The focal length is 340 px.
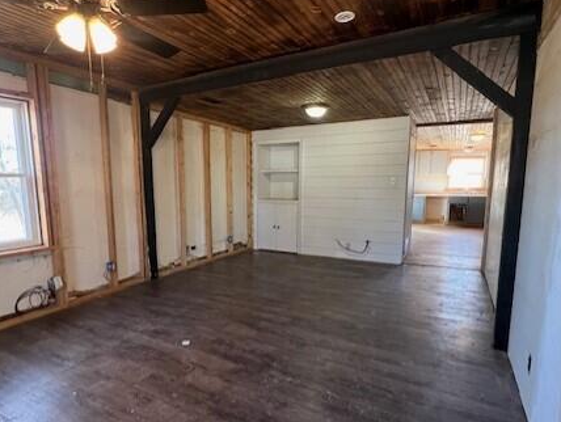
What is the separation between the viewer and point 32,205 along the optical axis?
11.5 feet

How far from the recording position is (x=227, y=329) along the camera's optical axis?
3.11 m

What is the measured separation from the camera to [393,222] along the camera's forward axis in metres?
5.88

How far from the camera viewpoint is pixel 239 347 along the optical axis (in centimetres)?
276

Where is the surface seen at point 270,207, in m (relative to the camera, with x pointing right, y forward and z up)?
(-0.22, 7.12, 0.03)

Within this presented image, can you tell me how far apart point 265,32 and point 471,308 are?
11.4 ft

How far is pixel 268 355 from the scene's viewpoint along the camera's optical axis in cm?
264

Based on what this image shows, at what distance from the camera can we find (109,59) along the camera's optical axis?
3542 millimetres

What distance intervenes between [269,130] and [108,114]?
3.37 metres

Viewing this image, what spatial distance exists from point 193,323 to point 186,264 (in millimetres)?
2411

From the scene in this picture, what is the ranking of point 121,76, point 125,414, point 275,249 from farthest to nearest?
1. point 275,249
2. point 121,76
3. point 125,414

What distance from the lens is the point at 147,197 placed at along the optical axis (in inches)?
184

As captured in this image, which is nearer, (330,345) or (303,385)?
(303,385)

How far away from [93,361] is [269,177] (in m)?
5.33

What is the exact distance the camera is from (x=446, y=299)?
4009 mm

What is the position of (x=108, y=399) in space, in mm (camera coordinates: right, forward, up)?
(-1111, 2054, -1216)

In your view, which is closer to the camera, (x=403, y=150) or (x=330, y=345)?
(x=330, y=345)

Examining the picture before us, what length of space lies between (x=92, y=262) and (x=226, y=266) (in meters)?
2.14

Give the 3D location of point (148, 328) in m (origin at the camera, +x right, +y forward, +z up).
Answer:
(-1.26, 3.12, -1.13)

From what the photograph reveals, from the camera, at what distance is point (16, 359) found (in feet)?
8.28

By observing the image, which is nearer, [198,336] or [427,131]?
[198,336]

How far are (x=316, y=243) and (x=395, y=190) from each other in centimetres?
175

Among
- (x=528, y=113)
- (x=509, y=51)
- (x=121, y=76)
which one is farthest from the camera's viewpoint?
(x=121, y=76)
